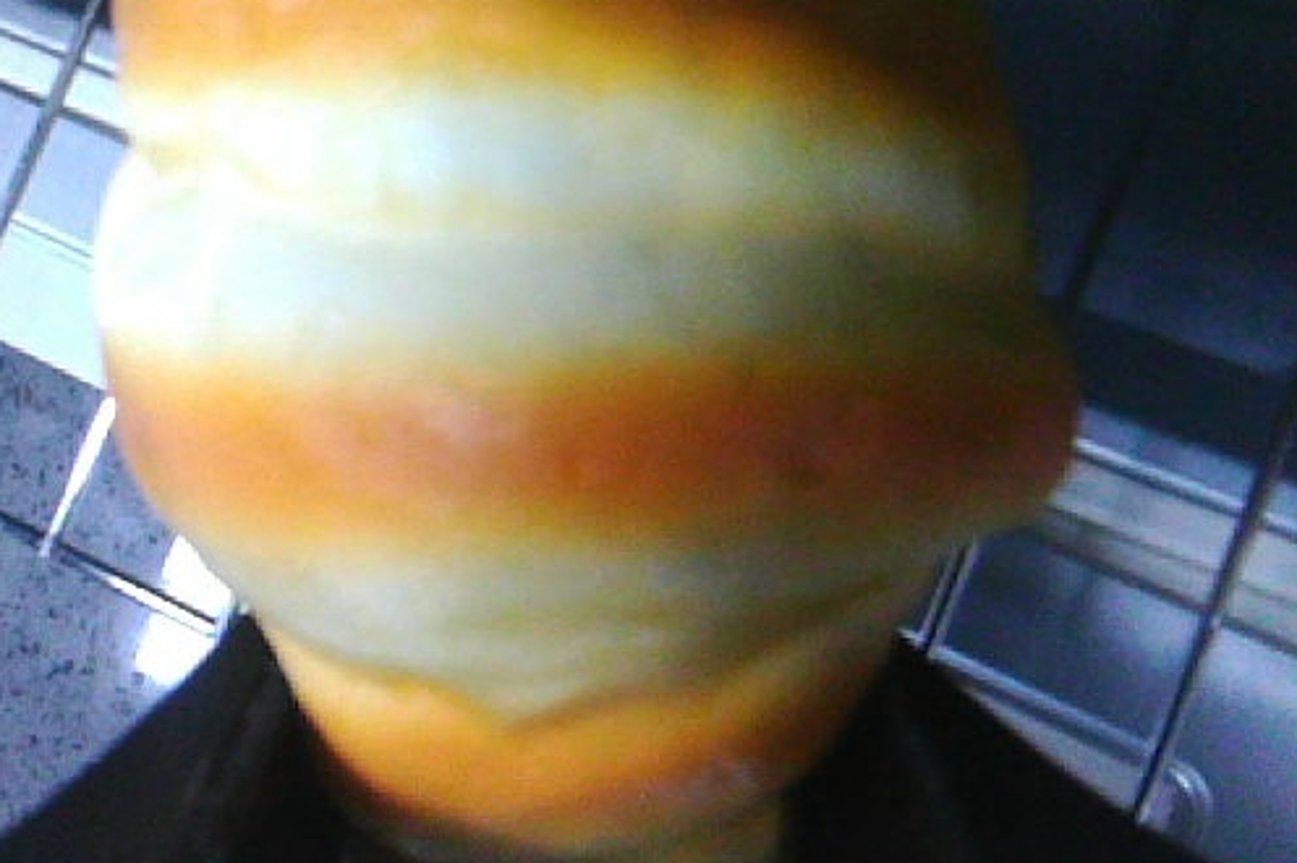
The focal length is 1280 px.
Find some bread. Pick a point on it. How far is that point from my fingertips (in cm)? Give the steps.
Where the fingertips would meet: at (558, 660), depth ≈ 11.7 cm
Bread: at (581, 343), depth ≈ 6.4 cm
Forward = object depth - fingertip depth = 6.4 - 11.7 = -5.3 cm
Right of the fingertips ≈ 0.0 cm
Down from the fingertips ≈ -3.0 cm
Straight-line distance = √(forward² + right² + down²) = √((-5.3)² + 0.0² + (-3.0)²) = 6.1 cm
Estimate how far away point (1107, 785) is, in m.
0.155
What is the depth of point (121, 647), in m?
0.217
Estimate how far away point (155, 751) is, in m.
0.078
